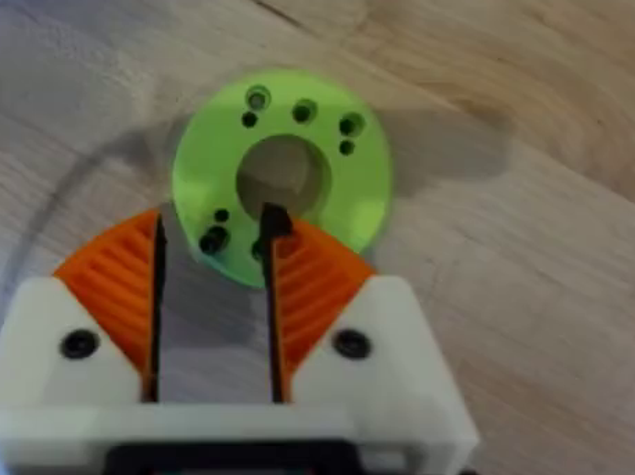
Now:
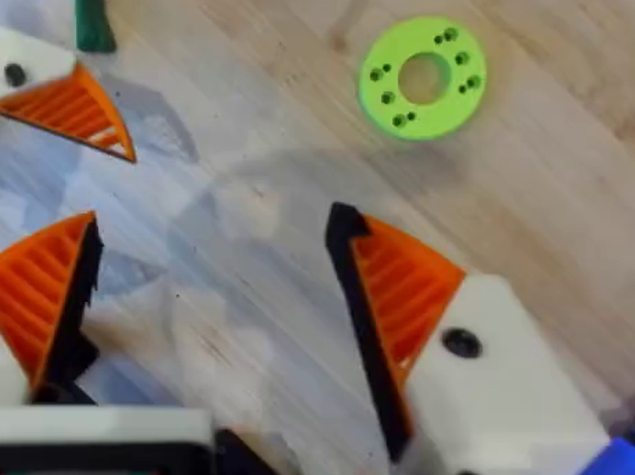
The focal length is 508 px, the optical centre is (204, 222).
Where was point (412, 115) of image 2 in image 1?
hidden
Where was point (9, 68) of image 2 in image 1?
out of view
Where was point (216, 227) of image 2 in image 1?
out of view
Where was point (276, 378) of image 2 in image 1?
out of view
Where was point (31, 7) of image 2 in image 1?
out of view
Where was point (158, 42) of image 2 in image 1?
out of view
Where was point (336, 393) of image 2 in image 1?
out of view
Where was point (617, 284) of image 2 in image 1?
out of view
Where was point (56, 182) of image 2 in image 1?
out of view
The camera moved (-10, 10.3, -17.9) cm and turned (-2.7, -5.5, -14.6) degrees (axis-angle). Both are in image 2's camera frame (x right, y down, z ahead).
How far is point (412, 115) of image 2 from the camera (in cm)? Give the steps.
In image 1: hidden, so can't triangulate
Depth by eye ~ 38.5 cm
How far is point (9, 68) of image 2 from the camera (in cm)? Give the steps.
In image 1: out of view, so can't triangulate
Depth by eye ~ 25.4 cm
